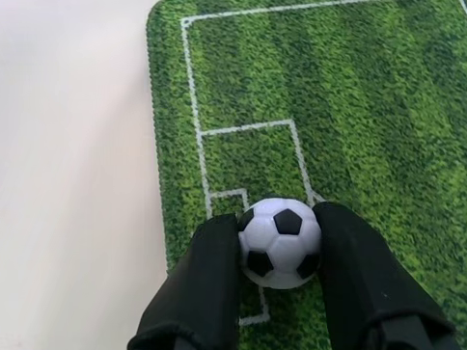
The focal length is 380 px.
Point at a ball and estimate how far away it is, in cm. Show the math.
Pixel: (279, 228)
Edges: (280, 199), (280, 288)
Apparent size = 288 - 199 = 89 px
Real size ≈ 2.1 cm
Depth = focal length × real size / apparent size = 380 × 2.1 / 89 = 9.0 cm
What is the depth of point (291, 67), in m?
0.131
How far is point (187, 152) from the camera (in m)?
0.115
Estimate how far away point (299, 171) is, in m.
0.116
